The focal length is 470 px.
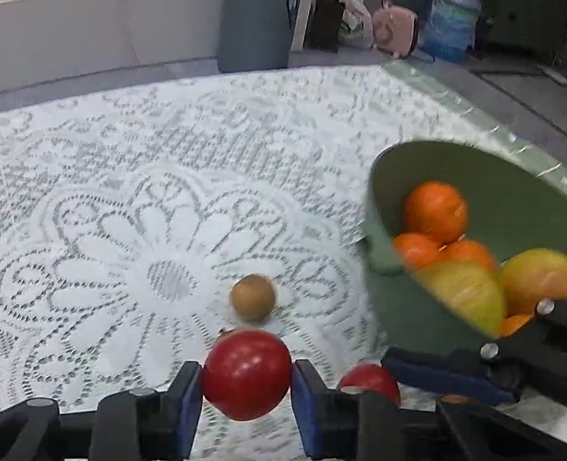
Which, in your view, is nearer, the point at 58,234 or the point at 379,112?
the point at 58,234

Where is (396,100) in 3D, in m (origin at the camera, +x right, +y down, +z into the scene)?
(0.147, -0.167, 0.576)

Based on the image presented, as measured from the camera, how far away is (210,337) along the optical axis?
0.259 metres

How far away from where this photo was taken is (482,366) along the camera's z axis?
0.493 ft

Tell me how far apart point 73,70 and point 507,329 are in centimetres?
149.0

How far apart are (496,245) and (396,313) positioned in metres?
0.167

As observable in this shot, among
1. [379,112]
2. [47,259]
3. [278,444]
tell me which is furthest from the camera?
[379,112]

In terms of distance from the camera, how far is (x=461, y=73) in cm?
217.6

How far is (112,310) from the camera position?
0.258m

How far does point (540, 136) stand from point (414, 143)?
1.828 meters

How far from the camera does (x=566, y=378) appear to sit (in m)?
0.124

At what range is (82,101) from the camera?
0.441 metres

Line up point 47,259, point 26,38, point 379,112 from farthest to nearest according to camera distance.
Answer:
1. point 26,38
2. point 379,112
3. point 47,259

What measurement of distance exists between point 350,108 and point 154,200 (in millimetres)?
284

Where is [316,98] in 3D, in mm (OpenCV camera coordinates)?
(40, -154, 534)

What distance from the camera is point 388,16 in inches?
79.32

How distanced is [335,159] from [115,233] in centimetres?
21.8

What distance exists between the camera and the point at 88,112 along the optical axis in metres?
0.427

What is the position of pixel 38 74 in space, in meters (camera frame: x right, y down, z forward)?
(-0.766, -0.510, 1.288)

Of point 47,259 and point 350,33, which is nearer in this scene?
point 47,259

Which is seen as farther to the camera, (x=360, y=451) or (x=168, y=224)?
(x=168, y=224)

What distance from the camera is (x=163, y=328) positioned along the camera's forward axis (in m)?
0.256

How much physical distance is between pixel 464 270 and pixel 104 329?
206 mm
